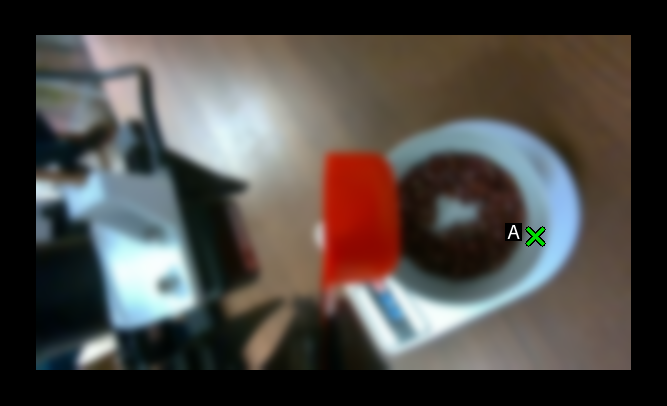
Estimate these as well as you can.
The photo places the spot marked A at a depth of 19 cm.
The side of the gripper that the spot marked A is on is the right.
